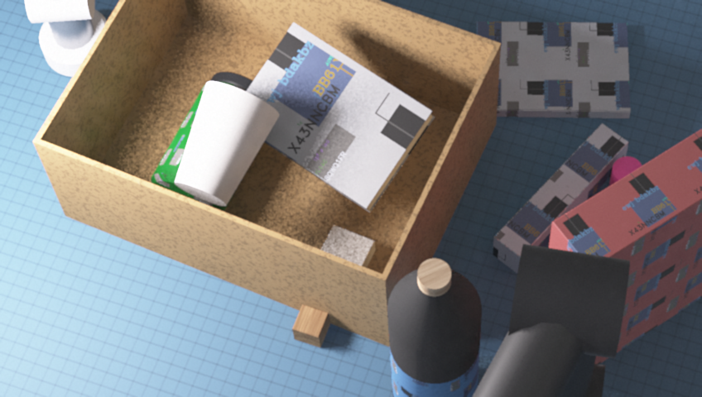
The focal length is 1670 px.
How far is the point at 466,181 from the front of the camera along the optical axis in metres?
1.866

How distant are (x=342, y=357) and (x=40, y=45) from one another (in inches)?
20.63

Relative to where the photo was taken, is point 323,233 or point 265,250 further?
point 323,233

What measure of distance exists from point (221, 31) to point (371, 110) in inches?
11.52

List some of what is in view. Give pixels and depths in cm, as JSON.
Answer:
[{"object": "box", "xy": [560, 194], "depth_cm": 181.6}]

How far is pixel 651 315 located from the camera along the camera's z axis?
1741mm

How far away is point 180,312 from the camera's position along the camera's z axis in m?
1.821

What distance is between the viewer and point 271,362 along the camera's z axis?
1.789 meters

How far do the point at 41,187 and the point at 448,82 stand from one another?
0.476 metres

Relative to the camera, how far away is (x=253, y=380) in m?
1.780

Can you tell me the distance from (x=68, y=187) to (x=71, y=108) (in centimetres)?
8.6

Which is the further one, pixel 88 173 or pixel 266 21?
pixel 266 21

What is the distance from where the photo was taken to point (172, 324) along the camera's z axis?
1.815 metres

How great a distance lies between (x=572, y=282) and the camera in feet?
4.354

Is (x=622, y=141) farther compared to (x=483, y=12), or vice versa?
(x=483, y=12)

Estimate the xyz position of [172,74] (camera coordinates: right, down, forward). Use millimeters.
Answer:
(-209, -145, 1960)

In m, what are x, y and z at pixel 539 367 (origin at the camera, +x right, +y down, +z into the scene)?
(0.149, 0.134, 1.322)

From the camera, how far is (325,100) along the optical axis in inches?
70.30
